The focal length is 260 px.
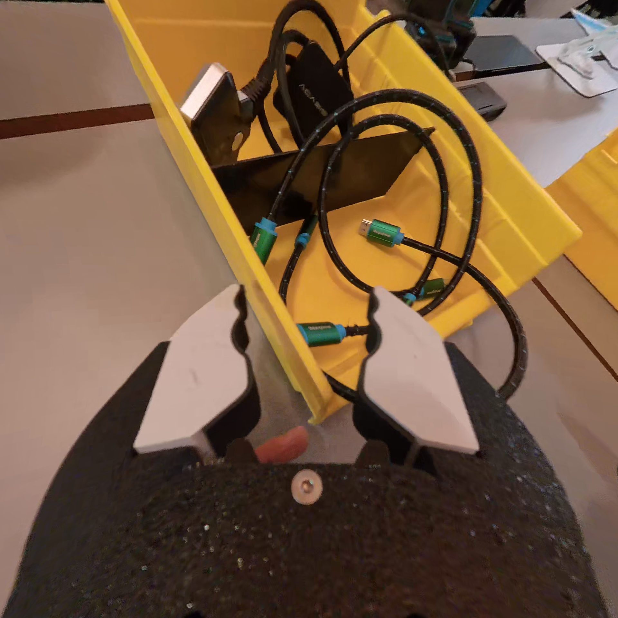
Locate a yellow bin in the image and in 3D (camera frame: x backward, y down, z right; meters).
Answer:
(521,200), at (-0.190, -0.080, 0.156)

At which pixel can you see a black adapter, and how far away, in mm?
[315,94], 243 mm

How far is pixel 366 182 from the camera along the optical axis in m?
0.241

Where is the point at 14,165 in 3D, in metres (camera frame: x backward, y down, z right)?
(-0.200, -0.110, -0.227)

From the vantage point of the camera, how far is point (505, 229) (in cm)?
20.3

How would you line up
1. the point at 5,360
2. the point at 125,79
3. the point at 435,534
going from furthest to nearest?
the point at 125,79 → the point at 5,360 → the point at 435,534

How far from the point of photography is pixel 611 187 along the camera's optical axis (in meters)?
0.277

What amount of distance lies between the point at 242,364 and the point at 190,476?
0.033 metres

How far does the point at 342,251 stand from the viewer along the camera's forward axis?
0.794 feet

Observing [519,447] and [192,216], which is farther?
[192,216]

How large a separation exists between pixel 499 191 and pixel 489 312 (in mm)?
124

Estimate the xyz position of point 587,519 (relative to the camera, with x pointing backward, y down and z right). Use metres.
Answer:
(-0.212, 0.172, 0.228)

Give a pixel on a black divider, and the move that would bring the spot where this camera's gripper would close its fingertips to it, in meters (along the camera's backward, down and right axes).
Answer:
(360, 166), offset (-0.072, -0.107, 0.044)

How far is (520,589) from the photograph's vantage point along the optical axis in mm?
38

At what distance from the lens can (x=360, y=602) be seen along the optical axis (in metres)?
0.037

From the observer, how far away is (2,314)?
16.5 centimetres

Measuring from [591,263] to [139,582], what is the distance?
1.591ft

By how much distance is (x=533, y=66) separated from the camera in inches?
22.30

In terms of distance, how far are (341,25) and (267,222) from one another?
0.733 feet

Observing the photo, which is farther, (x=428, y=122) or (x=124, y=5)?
(x=428, y=122)
